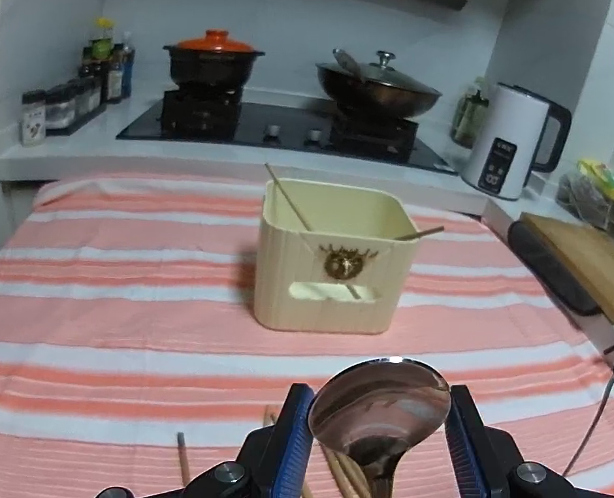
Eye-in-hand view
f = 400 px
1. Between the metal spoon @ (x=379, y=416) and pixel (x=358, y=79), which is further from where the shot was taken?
Pixel (x=358, y=79), I'd say.
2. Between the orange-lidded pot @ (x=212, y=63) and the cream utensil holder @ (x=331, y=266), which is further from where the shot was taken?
The orange-lidded pot, I'd say.
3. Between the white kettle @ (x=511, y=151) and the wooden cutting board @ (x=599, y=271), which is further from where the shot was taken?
The white kettle, I'd say.
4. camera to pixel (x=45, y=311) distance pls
About 393 mm.
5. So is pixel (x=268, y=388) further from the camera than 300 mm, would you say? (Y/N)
Y
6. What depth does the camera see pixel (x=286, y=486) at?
80 mm.
